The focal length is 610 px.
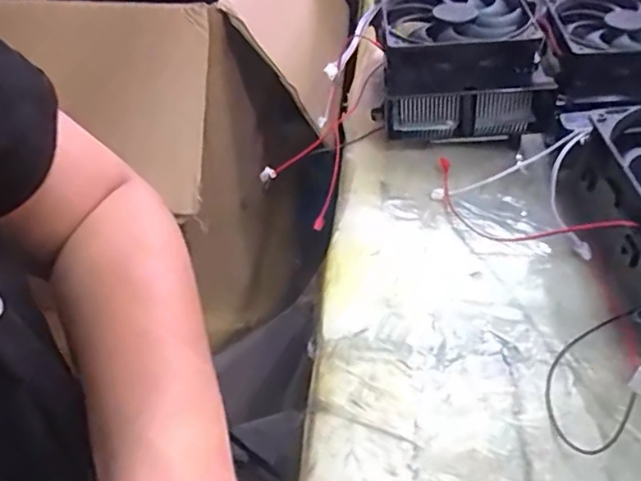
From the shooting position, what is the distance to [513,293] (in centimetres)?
38.5

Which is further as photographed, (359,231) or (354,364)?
(359,231)

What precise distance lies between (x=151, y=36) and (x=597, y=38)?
1.319 ft

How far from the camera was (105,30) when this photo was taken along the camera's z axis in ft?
1.95

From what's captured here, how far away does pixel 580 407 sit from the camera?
32.7 centimetres

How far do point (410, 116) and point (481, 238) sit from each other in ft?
0.41

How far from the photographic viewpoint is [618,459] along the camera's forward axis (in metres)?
0.30

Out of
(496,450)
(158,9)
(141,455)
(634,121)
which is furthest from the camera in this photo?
(158,9)

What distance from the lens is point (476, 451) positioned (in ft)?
1.02

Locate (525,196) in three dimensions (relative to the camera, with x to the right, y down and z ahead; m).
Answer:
(0.158, -0.034, 0.456)

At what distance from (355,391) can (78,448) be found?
144 millimetres

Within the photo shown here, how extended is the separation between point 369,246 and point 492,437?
154 mm

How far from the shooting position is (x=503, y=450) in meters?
0.31

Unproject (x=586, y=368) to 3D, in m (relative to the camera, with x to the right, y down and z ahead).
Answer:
(0.155, 0.074, 0.347)

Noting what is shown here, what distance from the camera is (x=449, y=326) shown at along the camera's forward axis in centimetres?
36.8

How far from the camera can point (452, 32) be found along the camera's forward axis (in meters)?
0.48

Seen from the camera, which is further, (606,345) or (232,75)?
(232,75)

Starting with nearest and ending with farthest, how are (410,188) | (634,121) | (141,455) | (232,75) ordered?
(141,455)
(634,121)
(410,188)
(232,75)

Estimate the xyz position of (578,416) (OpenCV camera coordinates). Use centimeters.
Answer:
(13.9, 9.5, 32.2)

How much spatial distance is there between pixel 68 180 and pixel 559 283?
0.30 metres

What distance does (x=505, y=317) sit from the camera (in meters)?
0.37

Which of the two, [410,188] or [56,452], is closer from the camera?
[56,452]

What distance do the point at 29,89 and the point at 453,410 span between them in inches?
10.59
